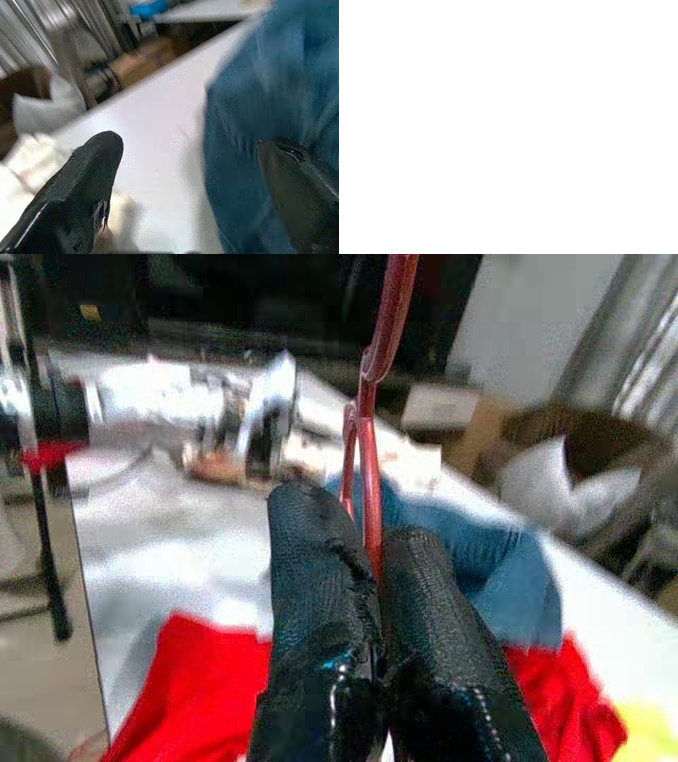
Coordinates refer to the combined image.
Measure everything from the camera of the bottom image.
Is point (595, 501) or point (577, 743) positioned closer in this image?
point (577, 743)

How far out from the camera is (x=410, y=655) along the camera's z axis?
0.199 ft

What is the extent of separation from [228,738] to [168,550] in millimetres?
257

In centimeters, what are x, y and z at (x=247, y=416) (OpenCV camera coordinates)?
(-7.7, -7.5, 37.0)

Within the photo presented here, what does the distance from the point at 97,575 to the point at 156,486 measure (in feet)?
0.58

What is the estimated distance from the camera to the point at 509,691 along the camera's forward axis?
58 millimetres

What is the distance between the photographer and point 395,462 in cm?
77.4

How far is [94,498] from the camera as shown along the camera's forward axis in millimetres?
537

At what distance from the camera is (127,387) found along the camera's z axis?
368mm

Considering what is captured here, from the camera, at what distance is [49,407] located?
0.34 m

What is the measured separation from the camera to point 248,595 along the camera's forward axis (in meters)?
0.45

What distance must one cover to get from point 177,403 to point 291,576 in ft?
1.18

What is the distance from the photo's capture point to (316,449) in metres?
0.65

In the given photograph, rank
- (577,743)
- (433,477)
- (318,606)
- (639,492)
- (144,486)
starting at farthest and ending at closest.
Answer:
(639,492), (433,477), (144,486), (577,743), (318,606)

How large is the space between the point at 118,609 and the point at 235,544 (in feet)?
0.49

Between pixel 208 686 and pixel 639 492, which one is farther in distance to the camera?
pixel 639 492

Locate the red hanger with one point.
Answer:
(369, 455)

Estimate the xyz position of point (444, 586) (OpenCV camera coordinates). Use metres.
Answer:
(0.018, 0.014, 0.071)
